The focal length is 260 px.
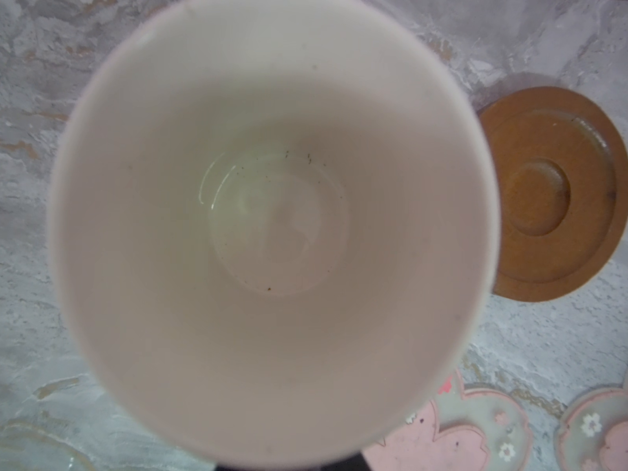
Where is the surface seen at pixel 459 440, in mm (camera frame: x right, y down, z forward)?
(87, 117, 171)

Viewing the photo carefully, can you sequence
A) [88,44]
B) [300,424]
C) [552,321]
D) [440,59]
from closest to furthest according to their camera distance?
[300,424], [88,44], [440,59], [552,321]

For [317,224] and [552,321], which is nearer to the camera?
[317,224]

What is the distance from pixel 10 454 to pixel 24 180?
0.14m

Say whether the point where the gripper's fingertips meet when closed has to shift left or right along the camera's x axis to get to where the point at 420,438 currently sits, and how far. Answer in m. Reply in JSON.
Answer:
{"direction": "right", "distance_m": 0.072}

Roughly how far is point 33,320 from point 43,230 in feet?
0.15

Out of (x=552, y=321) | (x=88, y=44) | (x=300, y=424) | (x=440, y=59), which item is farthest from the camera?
(x=552, y=321)

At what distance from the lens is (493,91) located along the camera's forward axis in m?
0.16

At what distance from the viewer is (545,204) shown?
0.531 ft

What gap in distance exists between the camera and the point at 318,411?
0.222 ft

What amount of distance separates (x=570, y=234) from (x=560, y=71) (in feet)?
0.29

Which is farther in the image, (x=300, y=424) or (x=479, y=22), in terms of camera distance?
(x=479, y=22)

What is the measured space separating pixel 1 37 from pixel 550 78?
294 mm

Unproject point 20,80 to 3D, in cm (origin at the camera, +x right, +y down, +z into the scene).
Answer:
(-14.6, -7.2, 11.8)

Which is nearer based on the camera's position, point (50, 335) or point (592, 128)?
point (50, 335)

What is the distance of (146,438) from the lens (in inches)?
5.56

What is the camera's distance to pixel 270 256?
0.444 ft

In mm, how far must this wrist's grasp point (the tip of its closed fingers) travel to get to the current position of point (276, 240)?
63

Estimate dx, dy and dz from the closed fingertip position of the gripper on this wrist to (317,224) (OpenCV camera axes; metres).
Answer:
(0.010, -0.055, 0.041)

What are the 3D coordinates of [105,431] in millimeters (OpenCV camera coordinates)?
(-115, 100, 137)

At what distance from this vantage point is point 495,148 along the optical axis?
15.1cm

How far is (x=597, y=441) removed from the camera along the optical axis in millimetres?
187

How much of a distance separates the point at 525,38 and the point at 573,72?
0.04 meters

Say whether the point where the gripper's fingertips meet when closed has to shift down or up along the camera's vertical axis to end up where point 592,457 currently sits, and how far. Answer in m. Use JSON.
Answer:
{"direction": "down", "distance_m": 0.084}

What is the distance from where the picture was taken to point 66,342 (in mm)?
131

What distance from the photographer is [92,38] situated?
0.12 meters

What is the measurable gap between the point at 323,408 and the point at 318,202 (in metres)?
0.09
